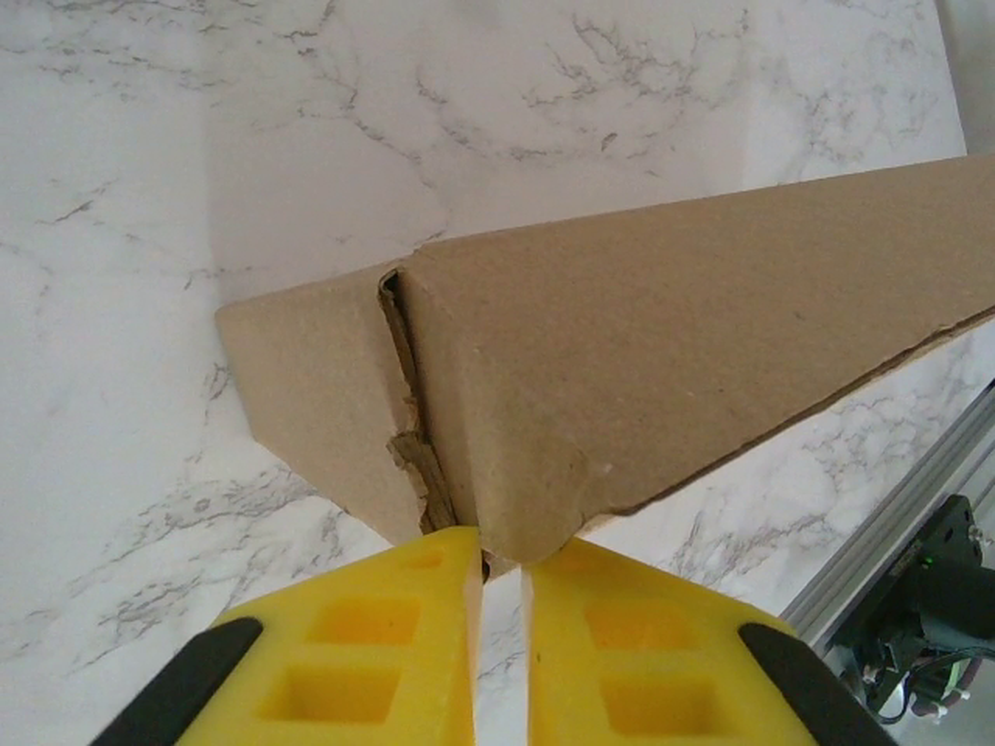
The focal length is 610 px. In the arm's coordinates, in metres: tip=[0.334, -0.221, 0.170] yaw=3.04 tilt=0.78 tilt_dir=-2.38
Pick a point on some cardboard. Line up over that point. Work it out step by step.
Cardboard: pixel (571, 366)
Where the gripper would land: (501, 560)
Gap right in the image ≈ -0.005 m, after correcting for the viewing angle (in raw pixels, the point is right of the landing spot)
Gap up in the image ≈ 0.030 m
Image right, in the arm's axes = (cos(yaw), sin(yaw)) = (cos(3.04), sin(3.04)) = (-0.995, 0.101)
Image up, in the arm's axes = (-sin(yaw), cos(yaw)) = (-0.101, -0.995)
Move = gap right × image right + gap up × image up = -0.005 × (-0.995, 0.101) + 0.030 × (-0.101, -0.995) = (0.002, -0.030) m
New position = tip + move = (0.334, -0.221) + (0.002, -0.030) = (0.336, -0.251) m
Distance to move = √(0.002² + (-0.030)²) = 0.030 m
Already lined up (within 0.02 m)? 0.030 ≥ 0.02, so no
